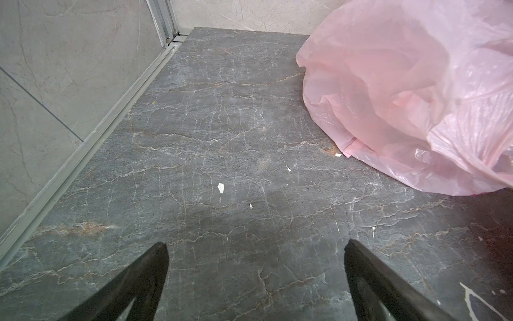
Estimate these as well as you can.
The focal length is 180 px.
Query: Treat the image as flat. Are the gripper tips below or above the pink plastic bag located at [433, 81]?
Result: below
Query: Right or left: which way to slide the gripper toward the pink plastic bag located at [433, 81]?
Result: right
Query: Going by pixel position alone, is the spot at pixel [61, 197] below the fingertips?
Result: no
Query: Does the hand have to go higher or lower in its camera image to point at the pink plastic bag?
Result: up
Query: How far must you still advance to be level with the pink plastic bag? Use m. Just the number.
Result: 0.043
